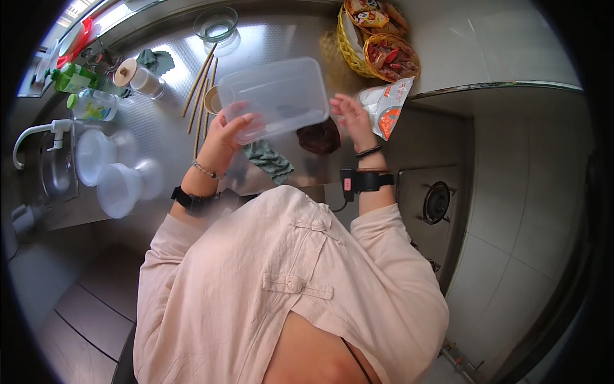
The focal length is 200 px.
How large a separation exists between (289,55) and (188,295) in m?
0.840

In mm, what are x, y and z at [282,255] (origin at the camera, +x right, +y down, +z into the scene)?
(-21, 60, 204)

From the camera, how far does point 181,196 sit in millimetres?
269

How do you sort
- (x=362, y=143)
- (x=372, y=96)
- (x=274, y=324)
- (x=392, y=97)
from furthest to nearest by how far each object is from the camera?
1. (x=372, y=96)
2. (x=392, y=97)
3. (x=362, y=143)
4. (x=274, y=324)

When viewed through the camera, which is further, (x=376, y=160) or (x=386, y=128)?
(x=386, y=128)

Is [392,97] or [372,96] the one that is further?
[372,96]

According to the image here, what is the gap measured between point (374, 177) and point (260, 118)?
0.785ft

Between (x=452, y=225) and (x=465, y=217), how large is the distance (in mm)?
92

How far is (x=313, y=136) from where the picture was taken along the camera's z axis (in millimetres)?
497

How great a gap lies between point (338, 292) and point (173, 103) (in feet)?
1.850

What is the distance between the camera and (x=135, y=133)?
0.379 m

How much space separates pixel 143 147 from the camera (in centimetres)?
40.0

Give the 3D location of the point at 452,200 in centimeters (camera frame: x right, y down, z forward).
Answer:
(65.6, 0.8, 66.9)

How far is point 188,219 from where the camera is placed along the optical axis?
27.1 cm

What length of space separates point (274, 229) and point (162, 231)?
197mm

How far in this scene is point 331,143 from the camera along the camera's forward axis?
51.0 cm

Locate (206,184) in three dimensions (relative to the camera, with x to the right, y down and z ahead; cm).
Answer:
(-14.7, -2.3, 27.9)

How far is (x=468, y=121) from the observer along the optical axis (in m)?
0.573

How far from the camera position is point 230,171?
0.658 m

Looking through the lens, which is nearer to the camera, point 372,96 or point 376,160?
point 376,160

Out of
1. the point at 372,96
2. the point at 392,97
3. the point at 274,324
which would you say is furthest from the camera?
the point at 372,96

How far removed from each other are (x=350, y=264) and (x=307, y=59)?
0.309 m

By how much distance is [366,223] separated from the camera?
14.68 inches
